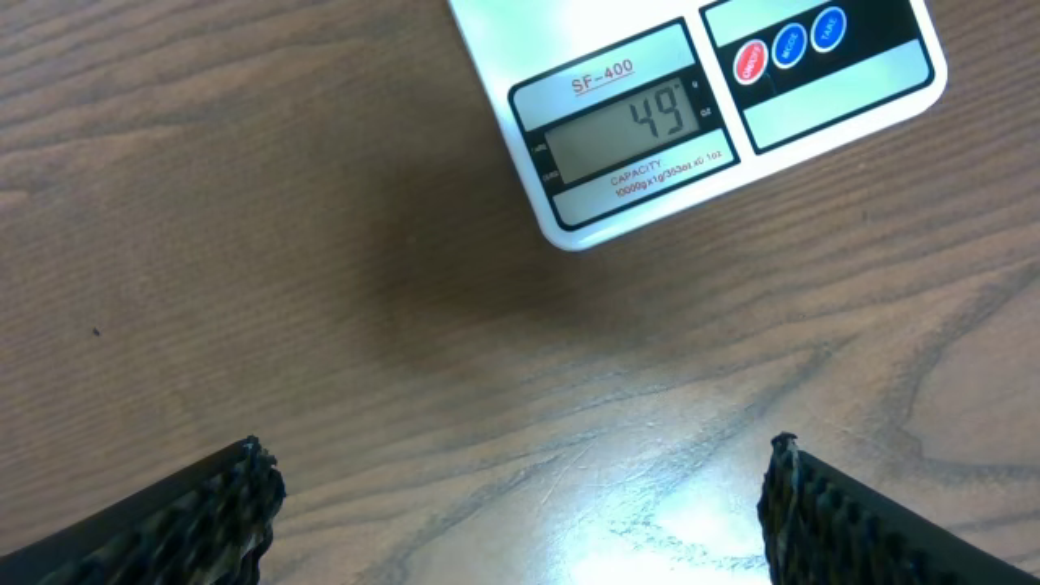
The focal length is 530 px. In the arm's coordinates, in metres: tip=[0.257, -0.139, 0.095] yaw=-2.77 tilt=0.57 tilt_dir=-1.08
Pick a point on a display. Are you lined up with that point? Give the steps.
Display: at (647, 119)
Spot straight below the gripper: (536, 412)
Error right in the image ≈ 0.038 m
Error up in the image ≈ 0.103 m
Image right, in the arm's axes = (cos(yaw), sin(yaw)) = (cos(-2.77), sin(-2.77)) = (-0.932, -0.363)
Image up, in the arm's axes = (-sin(yaw), cos(yaw)) = (0.363, -0.932)
Move = error right × image right + error up × image up = 0.038 × (-0.932, -0.363) + 0.103 × (0.363, -0.932) = (0.002, -0.110) m
New position = tip + move = (0.257, -0.139) + (0.002, -0.110) = (0.259, -0.249) m
Length of the move = √(0.002² + (-0.110)²) = 0.110 m
Lined up (within 0.02 m)? 0.110 ≥ 0.02, so no
